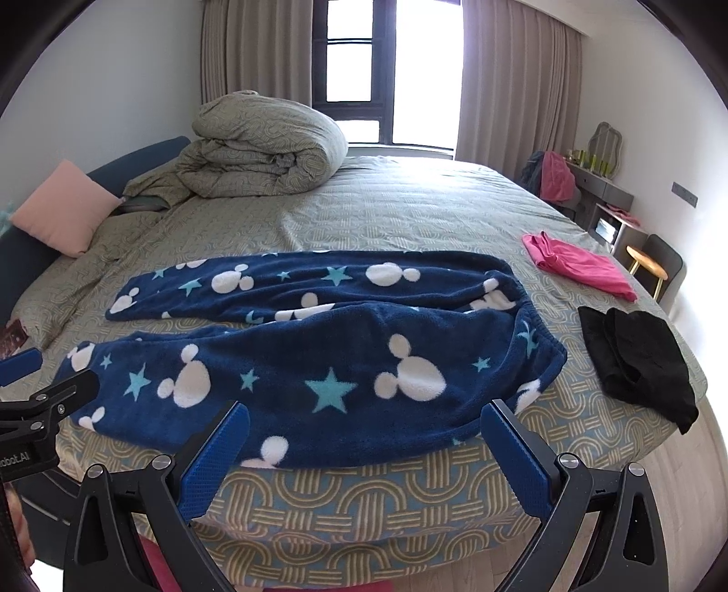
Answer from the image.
the surface at (596, 393) depth (from camera) - 11.8 in
the surface at (440, 355) depth (from camera) - 13.7 in
the surface at (469, 107) depth (from camera) - 70.4 in
the surface at (253, 267) depth (from camera) - 20.4 in
the surface at (194, 314) depth (from camera) - 16.8 in
